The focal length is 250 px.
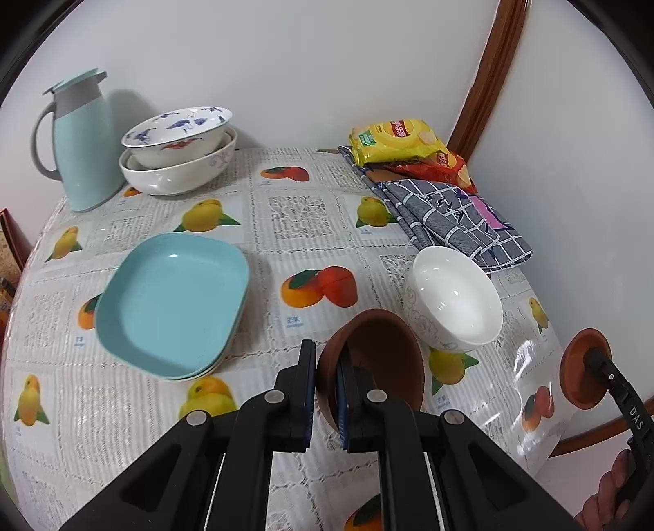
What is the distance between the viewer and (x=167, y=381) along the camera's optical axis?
0.179 metres

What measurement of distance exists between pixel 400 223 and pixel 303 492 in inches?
14.23

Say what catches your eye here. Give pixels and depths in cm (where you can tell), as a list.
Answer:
- brown bowl (380, 351): 13.3 cm
- pale blue jug (82, 143)
- white bowl (454, 302): 28.0 cm
- folded grey checked cloth (454, 217)
- fruit-print tablecloth (294, 213): 33.5 cm

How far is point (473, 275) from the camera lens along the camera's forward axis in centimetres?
26.2

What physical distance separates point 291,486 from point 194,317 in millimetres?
169

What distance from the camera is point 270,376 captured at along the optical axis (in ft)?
0.672

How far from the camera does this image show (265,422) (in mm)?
64

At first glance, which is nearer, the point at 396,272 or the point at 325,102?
the point at 396,272

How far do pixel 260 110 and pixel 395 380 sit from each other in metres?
0.503

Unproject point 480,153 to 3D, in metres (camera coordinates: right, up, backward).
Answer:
(0.436, 0.360, -0.524)

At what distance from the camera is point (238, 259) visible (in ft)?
0.727

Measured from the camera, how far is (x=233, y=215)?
308 millimetres

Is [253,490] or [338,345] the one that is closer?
[253,490]

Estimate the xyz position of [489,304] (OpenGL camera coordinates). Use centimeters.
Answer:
(19.2, -2.4, -24.4)

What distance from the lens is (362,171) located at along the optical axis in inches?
17.27

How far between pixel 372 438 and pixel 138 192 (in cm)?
44.9

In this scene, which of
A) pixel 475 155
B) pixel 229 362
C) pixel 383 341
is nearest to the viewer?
pixel 383 341

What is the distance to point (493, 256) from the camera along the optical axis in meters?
0.350
